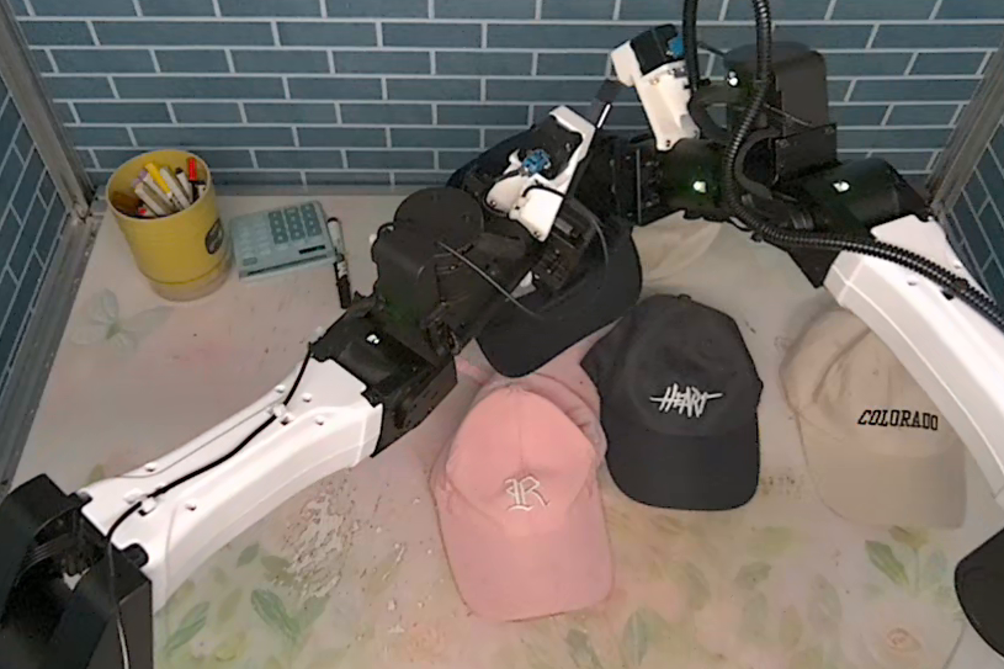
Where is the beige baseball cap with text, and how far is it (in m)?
(864, 434), 0.954 m
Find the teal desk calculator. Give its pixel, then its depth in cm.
(267, 242), 114.9 cm
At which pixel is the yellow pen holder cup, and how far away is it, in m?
(170, 222), 1.010 m
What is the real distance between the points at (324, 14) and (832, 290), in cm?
70.6
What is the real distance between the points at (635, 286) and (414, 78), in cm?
43.0
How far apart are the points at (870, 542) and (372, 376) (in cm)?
61.4
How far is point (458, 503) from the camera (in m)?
0.902
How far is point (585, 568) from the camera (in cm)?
89.8
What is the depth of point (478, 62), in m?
1.110
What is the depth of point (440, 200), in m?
0.585
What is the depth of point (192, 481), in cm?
48.8
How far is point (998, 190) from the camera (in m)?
1.158
